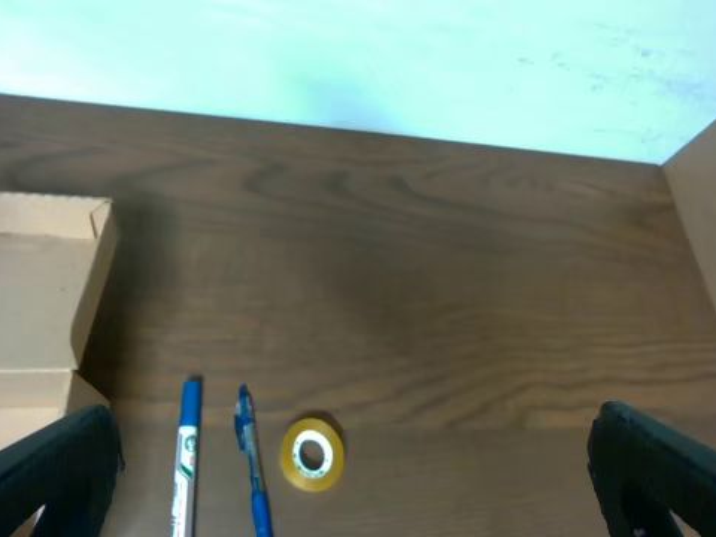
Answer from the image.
For alignment with the blue pen located at (243, 419), what lateral step should the arm take?
a: right by 9cm
b: left by 9cm
b
For alignment with the marker located at (187, 437), what lateral step should the arm take?
a: right by 14cm
b: left by 14cm
b
For alignment with the yellow tape roll, what lateral step should the arm take?
a: left by 4cm
b: right by 4cm
a
Forward gap along the tool axis between gripper tips and the marker located at (187, 437)?
a: 101cm
b: 23cm
c: 62cm
d: 38cm
b
Along the gripper's forward direction, how far do the fingertips have left to the blue pen located at (243, 419)?
a: 12cm
b: 54cm
c: 6cm
d: 25cm
d
How far is the yellow tape roll beyond where the jaws currently end, along the gripper axis?
a: 45cm
b: 25cm
b
